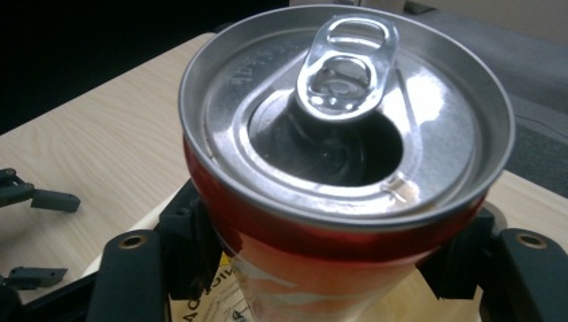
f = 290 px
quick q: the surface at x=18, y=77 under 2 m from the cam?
Yes.
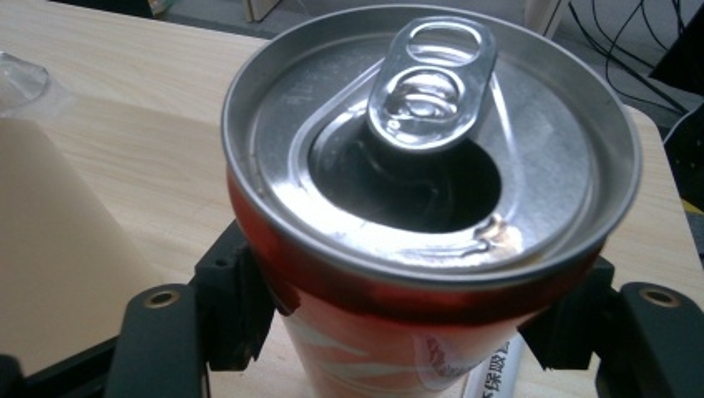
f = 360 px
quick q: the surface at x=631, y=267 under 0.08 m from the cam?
No.
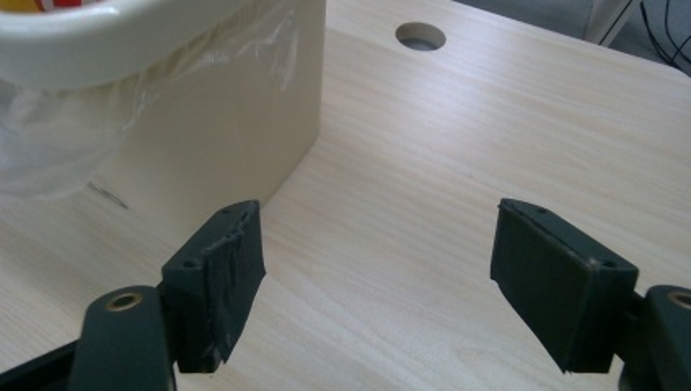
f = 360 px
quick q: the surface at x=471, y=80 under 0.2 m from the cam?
No.
